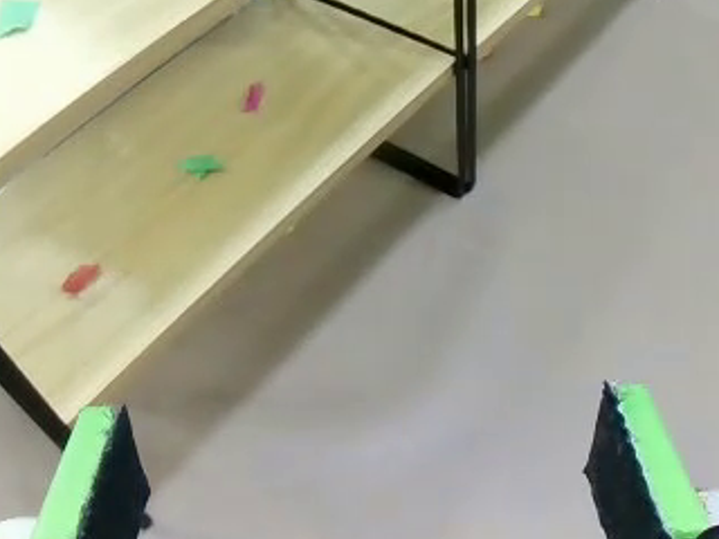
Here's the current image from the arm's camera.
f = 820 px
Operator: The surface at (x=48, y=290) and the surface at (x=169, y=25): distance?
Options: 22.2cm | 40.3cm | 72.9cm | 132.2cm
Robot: 22.2cm
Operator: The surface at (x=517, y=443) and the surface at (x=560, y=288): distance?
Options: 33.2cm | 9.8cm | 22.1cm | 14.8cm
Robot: 14.8cm
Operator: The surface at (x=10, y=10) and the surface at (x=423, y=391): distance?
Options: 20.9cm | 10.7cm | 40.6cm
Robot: 40.6cm
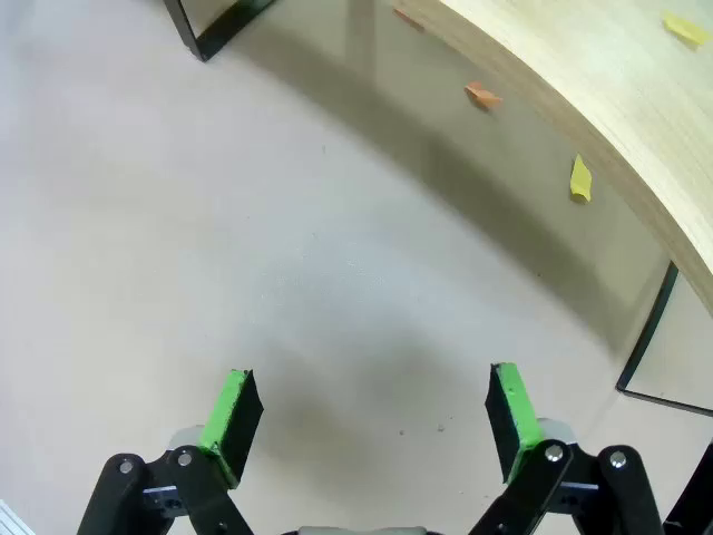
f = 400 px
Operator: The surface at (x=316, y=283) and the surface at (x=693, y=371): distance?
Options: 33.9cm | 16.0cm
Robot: 33.9cm
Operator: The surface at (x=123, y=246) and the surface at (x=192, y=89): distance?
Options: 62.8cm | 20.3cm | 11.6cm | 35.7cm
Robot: 11.6cm
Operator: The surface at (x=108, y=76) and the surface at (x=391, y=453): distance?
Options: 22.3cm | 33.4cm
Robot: 33.4cm
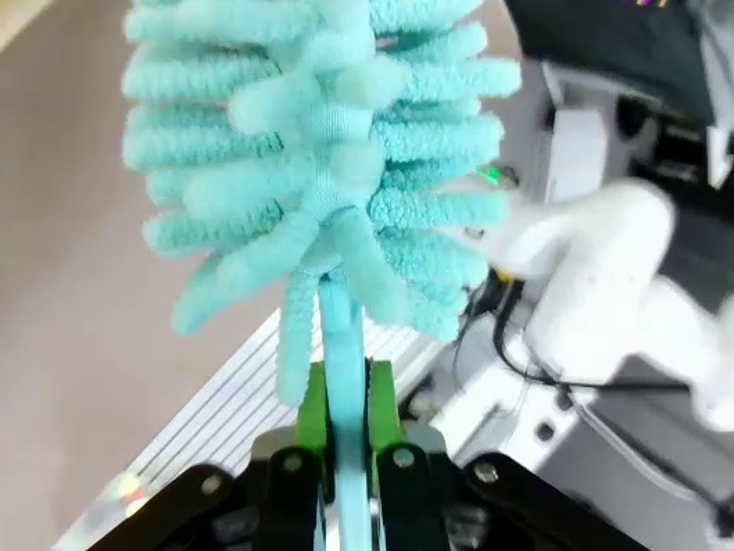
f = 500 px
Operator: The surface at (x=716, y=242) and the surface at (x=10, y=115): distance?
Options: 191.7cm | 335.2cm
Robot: 335.2cm
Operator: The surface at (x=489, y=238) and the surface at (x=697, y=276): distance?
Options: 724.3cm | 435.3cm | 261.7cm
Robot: 261.7cm
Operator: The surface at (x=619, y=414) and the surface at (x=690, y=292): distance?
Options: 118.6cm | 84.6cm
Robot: 84.6cm
